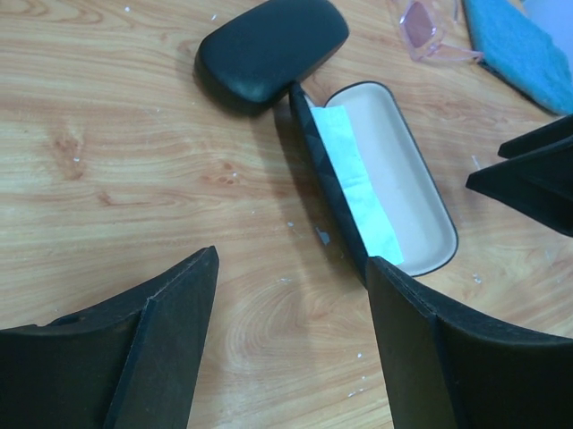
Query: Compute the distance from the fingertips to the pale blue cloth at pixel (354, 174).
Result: around 13.9 cm
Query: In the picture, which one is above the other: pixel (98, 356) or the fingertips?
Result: the fingertips
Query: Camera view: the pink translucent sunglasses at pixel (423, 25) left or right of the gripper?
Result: right
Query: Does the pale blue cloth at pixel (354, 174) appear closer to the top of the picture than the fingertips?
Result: yes
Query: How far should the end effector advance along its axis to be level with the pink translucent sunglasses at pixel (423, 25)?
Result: around 33.8 cm
